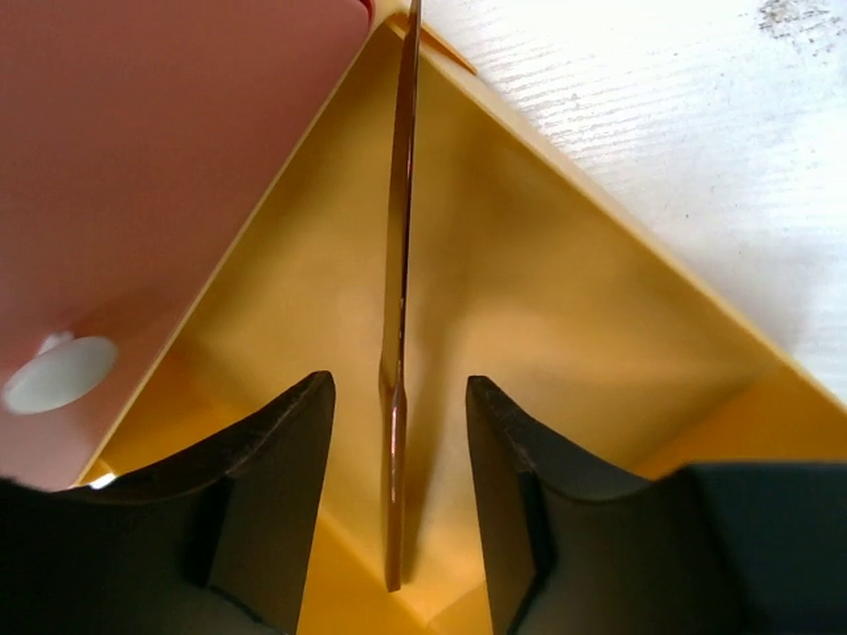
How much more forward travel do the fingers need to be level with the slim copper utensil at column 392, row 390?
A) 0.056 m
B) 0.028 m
B) 0.028 m
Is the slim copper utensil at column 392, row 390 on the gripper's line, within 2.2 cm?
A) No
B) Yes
A) No
